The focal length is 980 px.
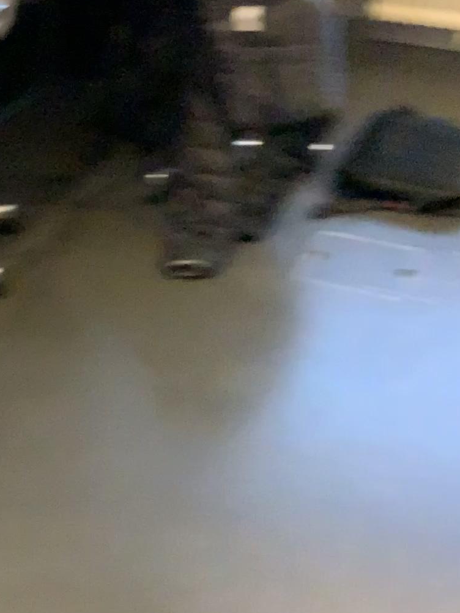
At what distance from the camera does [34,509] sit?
6.12 ft

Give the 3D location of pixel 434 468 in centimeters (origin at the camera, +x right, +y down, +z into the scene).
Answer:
(42, 33, 204)

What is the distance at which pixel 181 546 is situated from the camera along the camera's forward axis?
5.95 feet

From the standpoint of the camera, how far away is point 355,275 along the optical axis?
2.67m

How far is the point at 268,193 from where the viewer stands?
2.73 m

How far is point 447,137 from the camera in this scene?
121 inches

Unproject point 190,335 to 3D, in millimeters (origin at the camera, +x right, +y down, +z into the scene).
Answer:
(-96, 70, 2395)

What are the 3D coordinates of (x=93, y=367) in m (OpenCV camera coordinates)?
(-0.32, 0.14, 2.26)

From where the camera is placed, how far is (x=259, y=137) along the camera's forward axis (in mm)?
2702

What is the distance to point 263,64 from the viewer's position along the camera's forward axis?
8.59ft

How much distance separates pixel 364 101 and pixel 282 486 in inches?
87.0

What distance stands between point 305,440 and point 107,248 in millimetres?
919

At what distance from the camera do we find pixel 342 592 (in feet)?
5.73

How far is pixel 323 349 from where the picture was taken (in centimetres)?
238
